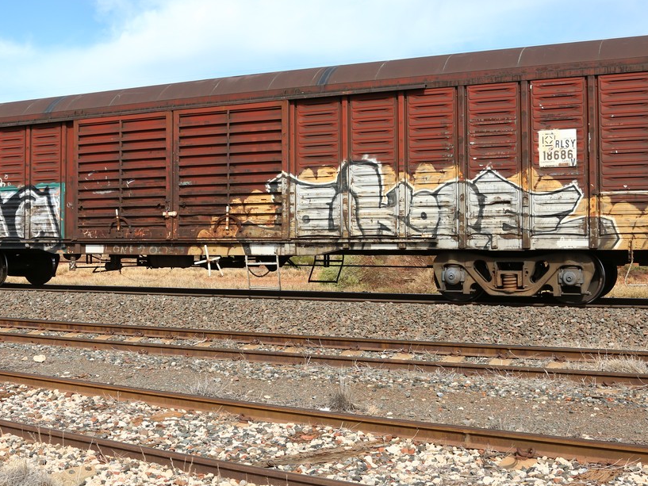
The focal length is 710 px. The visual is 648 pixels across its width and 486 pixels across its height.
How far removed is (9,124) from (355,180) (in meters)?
7.70

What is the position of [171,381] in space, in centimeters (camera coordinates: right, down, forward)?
(-162, 147, 753)

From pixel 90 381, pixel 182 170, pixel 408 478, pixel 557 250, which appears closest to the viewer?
pixel 408 478

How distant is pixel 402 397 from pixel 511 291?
4946mm

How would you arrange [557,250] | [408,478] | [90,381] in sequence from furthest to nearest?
[557,250], [90,381], [408,478]

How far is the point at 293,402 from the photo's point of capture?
6666 mm

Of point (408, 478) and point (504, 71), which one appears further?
point (504, 71)

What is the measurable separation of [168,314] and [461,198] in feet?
16.6

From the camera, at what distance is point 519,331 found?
9.58m

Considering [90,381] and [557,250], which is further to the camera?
[557,250]

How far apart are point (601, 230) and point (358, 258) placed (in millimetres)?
17074

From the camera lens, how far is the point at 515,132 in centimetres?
1083

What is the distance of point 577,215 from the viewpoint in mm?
10501

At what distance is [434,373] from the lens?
7660 millimetres

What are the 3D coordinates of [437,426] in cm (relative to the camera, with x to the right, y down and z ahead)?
(82, 132, 519)

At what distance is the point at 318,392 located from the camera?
23.0ft

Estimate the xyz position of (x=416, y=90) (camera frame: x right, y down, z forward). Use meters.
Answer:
(1.46, -2.42, 11.31)

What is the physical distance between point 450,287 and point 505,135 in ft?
8.43

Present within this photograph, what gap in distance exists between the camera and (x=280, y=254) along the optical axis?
40.1 feet

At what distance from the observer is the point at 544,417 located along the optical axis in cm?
603

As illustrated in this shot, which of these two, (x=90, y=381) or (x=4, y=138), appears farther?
(x=4, y=138)

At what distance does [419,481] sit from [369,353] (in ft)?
14.0

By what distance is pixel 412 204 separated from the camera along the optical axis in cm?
1134
